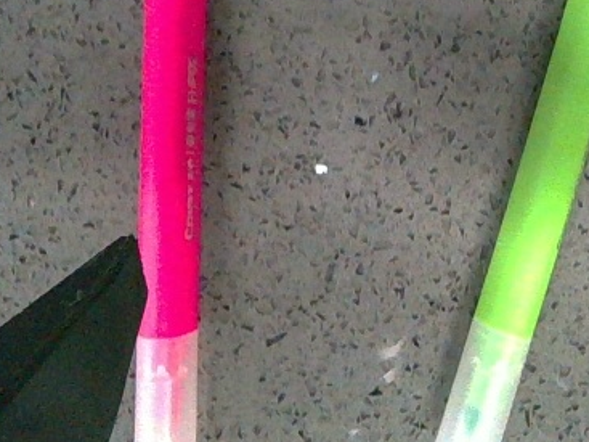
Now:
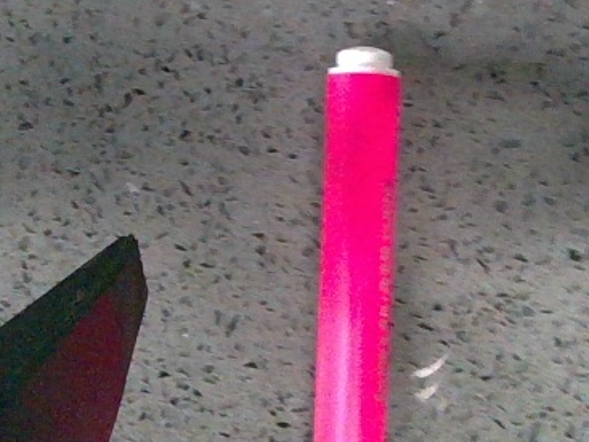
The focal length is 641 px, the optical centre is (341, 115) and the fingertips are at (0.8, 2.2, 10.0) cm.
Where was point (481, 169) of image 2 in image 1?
[280, 51]
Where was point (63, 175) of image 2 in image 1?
out of view
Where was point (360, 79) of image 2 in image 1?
out of view
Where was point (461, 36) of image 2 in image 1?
out of view
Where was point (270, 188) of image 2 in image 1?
[103, 74]
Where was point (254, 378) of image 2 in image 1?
[91, 236]
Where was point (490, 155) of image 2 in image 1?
[287, 39]
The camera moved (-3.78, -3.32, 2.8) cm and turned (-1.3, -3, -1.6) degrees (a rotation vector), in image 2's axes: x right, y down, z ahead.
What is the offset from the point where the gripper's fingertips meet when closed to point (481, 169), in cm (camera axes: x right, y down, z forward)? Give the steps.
Match in image 1: (280, 51)
Lens distortion: small
Corrected for the turn = (280, 51) rotated by (1.3, 3, 1.6) degrees = (316, 35)
Shift in x = 316 - 481 = -165 px
Pixels from centre = 316 - 341 = -25 px
Depth = (focal length * move right - pixels from centre * move ahead) / shift = (641 * (-3.78) - (-25) * 2.8) / (-165) = (-2422.98 - (-70)) / (-165) = -2352.98 / (-165) = 14.3 cm
Right of the camera = (x - centre x) * depth / focal length = (481 - 341) * 14.3 / 641 = 3.1 cm
Down from the camera = (y - centre y) * depth / focal length = (169 - 115) * 14.3 / 641 = 1.2 cm
Offset = (right, down, depth) - fingertips = (3.1, 1.2, 14.3) - (0.8, 2.2, 10.0) = (2.3, -1.0, 4.3) cm
Would closing now pinch that exact spot? no
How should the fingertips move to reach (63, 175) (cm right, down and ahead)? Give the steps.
Match in image 1: out of view, so can't triangulate
Depth by eye ~ 14.7 cm
Right of the camera = (x - centre x) * depth / focal length = (63 - 341) * 14.7 / 641 = -6.4 cm
Down from the camera = (y - centre y) * depth / focal length = (175 - 115) * 14.7 / 641 = 1.4 cm
Offset = (right, down, depth) - fingertips = (-6.4, 1.4, 14.7) - (0.8, 2.2, 10.0) = (-7.2, -0.8, 4.7) cm
Would closing now pinch that exact spot? no
